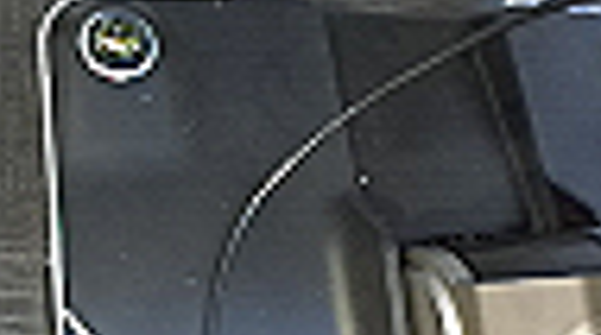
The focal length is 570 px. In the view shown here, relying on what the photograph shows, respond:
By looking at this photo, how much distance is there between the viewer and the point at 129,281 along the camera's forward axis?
0.392m

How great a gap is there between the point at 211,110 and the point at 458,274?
0.737ft

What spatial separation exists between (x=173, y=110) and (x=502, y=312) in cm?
27.7

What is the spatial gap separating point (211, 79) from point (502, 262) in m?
0.262

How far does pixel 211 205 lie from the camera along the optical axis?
0.425 m

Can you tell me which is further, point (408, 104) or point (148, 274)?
point (408, 104)

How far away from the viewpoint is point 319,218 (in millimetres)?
444

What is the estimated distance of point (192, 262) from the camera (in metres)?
0.407

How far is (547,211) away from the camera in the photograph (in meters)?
0.518

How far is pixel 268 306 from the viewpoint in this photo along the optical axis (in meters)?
0.409

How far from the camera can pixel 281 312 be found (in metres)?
0.410

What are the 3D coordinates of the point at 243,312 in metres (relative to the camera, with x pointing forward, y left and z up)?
(0.404, 0.041, -0.105)

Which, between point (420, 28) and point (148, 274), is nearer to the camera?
point (148, 274)

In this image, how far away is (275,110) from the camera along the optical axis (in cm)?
46.9

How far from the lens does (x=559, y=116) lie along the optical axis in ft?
1.819

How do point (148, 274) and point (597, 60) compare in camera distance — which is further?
point (597, 60)

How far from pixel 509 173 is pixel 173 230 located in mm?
327

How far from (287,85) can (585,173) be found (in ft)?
0.992

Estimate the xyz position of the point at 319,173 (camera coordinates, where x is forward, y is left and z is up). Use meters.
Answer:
(0.459, -0.016, -0.006)

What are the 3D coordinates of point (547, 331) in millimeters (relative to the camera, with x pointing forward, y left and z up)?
(294, -134, -89)

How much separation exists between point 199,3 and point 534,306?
34.8cm
